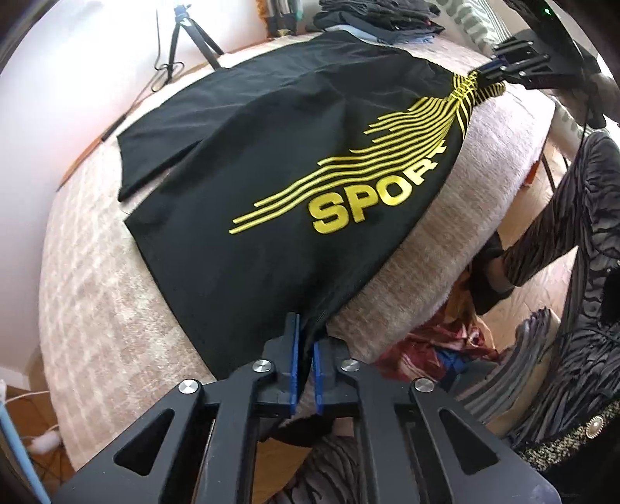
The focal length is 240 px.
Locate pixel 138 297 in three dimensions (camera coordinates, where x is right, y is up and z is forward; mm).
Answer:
(-127, -31, 147)

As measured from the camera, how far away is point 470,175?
0.510 ft

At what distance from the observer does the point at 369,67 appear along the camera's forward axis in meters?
0.214

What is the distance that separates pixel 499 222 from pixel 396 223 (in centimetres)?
10.3

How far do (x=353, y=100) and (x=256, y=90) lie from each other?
13.5cm

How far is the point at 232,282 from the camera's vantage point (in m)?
0.137

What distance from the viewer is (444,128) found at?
0.532 ft

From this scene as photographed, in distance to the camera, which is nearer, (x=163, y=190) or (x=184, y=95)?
(x=163, y=190)

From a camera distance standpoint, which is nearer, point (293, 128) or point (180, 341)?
point (180, 341)

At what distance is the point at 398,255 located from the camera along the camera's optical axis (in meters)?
0.136

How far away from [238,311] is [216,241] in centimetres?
5.0

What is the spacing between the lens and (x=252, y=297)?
13.2cm

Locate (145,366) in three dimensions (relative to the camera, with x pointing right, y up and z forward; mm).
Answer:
(-111, -77, 125)

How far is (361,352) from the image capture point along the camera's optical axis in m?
0.118

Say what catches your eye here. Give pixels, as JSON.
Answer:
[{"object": "bed", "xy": [89, 310]}]

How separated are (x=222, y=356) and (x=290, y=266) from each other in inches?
2.59

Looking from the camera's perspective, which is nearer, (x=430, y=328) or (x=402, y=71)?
(x=402, y=71)

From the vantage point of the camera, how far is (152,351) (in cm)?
13.0
